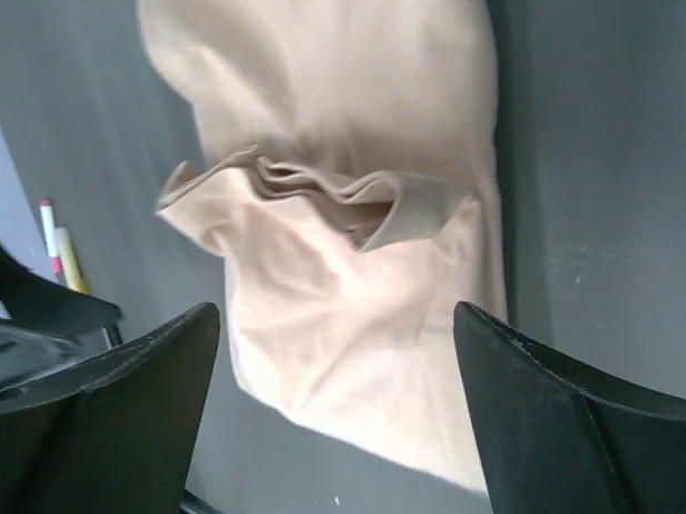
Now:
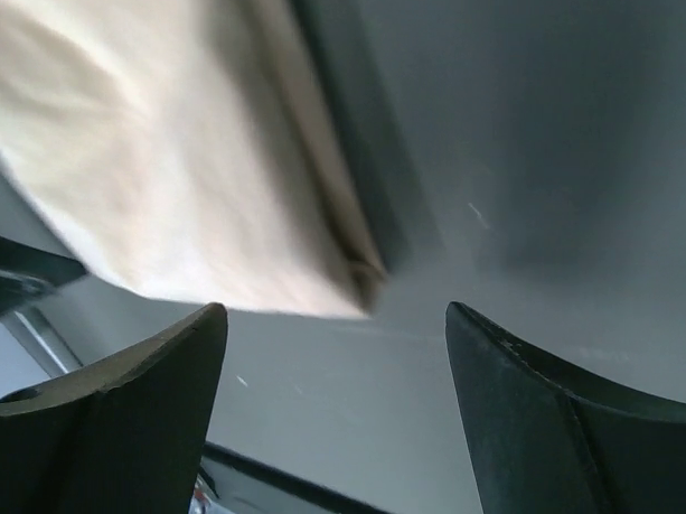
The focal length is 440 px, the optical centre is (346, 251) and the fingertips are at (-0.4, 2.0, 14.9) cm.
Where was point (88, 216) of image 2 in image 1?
[279, 359]
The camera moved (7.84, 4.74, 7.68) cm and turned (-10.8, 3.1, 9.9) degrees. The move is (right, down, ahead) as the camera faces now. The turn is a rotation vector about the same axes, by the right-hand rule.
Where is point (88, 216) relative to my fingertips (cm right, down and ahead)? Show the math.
Match in image 1: (279, 359)
Lens distortion: small
Corrected for the turn = (279, 359) rotated by (10.8, -3.1, -9.9) degrees = (269, 287)
Disparity in x = 269 − 88 = 181 px
Pixels from centre = 269 − 346 = -77 px
Depth = (focal length × move right − pixels from centre × move ahead) ÷ disparity = (440 × 7.84 − (-77) × 7.68) ÷ 181 = (3449.6 − (-591.36)) ÷ 181 = 4040.96 ÷ 181 = 22.3 cm
Right of the camera = (x − centre x) × depth ÷ focal length = (88 − 346) × 22.3 ÷ 440 = -13.1 cm
Down from the camera = (y − centre y) × depth ÷ focal length = (216 − 251) × 22.3 ÷ 440 = -1.8 cm
Offset = (right, down, depth) − fingertips = (-13.1, -1.8, 22.3) − (-0.4, 2.0, 14.9) = (-12.7, -3.8, 7.4) cm
Between the fingers? no
